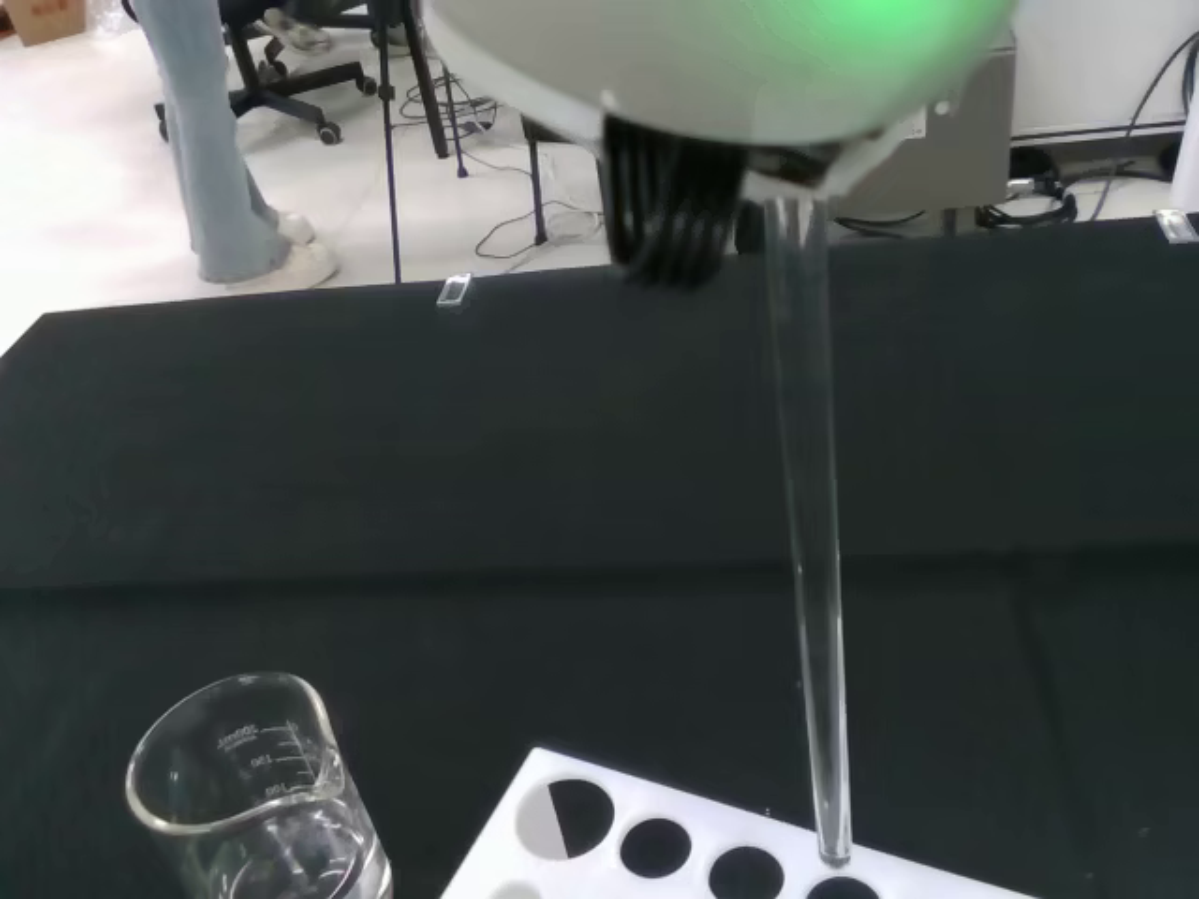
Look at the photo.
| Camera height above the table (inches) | 15.1 |
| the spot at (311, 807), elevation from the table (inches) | 3.4 |
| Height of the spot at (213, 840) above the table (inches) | 3.6 |
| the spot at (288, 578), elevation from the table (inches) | 0.0 |
